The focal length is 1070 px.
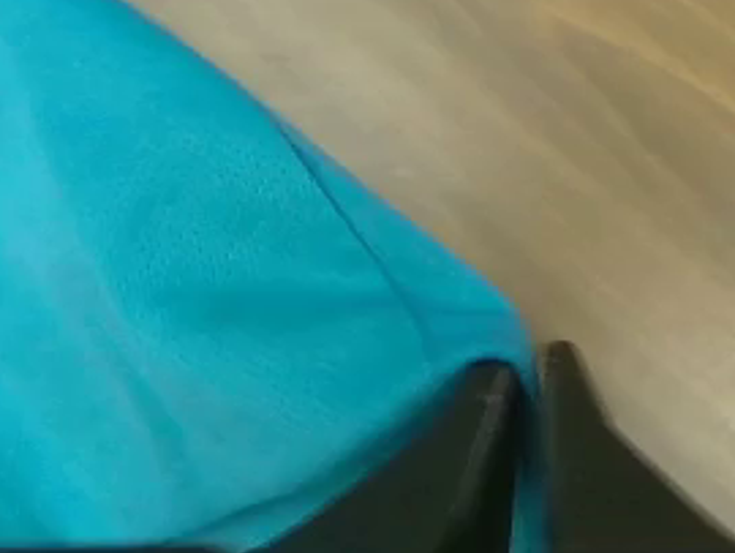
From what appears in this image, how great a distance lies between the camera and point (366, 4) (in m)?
0.344

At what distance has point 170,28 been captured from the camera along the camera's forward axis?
355mm

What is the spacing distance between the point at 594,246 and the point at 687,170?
0.124 feet

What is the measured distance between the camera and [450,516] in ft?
0.294

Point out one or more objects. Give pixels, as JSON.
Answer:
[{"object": "teal cloth", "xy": [20, 276]}]

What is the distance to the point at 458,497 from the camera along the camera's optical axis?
0.310 feet

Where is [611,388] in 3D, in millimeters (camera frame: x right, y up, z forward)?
(75, -35, 324)

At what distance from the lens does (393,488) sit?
0.325 ft

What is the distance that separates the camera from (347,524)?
9.1 centimetres

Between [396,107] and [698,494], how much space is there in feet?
0.501

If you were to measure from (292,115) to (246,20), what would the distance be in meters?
0.035

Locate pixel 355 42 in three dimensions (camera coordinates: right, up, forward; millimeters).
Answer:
(-3, 74, 344)

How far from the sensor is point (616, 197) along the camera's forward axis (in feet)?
1.070

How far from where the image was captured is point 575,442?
108 millimetres
